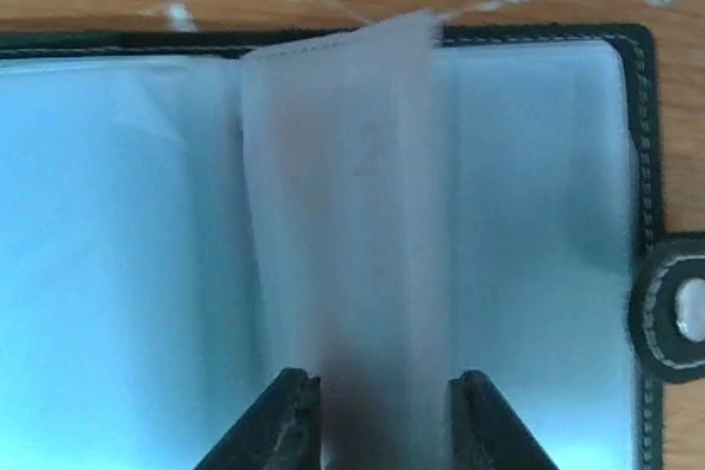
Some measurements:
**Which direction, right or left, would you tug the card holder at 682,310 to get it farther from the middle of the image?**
Right

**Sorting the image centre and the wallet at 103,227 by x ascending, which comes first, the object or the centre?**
The object

